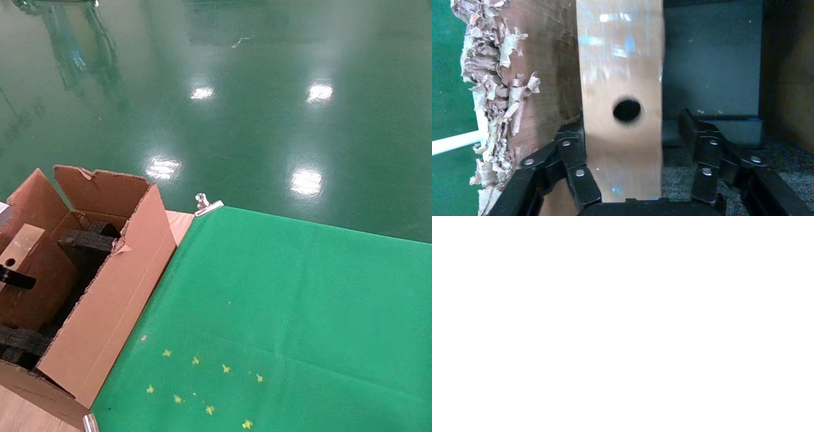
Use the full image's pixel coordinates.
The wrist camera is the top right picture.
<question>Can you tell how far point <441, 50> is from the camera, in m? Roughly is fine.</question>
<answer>0.34 m</answer>
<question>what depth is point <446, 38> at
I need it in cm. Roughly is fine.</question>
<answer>33 cm</answer>
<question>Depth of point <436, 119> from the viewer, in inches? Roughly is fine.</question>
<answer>14 in</answer>
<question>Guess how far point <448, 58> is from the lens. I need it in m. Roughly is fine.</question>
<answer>0.34 m</answer>
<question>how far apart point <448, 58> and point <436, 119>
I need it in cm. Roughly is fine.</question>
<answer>11 cm</answer>
